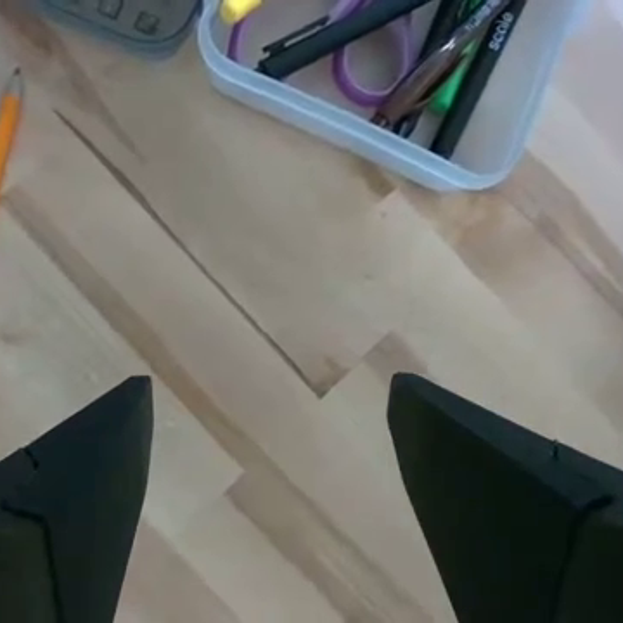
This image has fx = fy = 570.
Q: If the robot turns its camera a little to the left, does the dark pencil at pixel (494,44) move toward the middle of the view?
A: no
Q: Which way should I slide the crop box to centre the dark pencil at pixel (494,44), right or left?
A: right
